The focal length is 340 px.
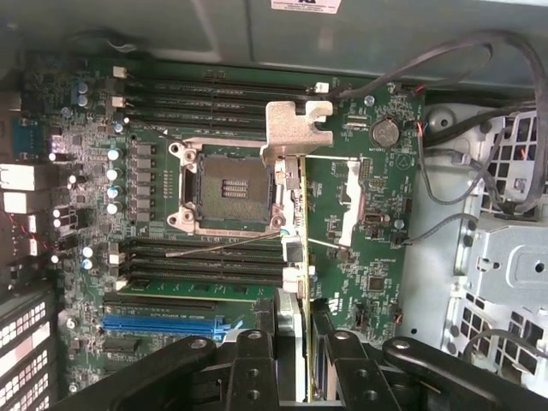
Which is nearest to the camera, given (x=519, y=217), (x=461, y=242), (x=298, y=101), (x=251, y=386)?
(x=251, y=386)

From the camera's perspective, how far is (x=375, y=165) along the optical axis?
26.7 centimetres

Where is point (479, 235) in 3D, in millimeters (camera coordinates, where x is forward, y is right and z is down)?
(200, 123, 16)

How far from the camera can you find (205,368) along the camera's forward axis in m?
0.09

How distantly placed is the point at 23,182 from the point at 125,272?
0.09 metres

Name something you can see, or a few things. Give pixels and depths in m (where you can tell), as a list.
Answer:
- motherboard [368,223]
- gpu [300,223]
- processor socket [227,188]: 0.263 m

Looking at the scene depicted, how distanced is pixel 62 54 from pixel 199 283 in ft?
0.66

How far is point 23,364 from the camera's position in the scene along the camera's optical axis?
24.2cm

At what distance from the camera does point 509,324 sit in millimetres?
244

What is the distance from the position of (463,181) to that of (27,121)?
1.152 feet

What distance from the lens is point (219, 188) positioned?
0.26m

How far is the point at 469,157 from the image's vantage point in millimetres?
280

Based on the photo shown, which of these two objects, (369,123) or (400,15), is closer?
(400,15)

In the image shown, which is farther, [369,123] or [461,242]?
[461,242]

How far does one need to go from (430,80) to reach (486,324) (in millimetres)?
197

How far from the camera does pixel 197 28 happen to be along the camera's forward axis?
0.19m

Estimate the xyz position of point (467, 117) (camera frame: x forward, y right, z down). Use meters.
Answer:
(0.283, 0.165, -0.078)

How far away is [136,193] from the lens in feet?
0.86
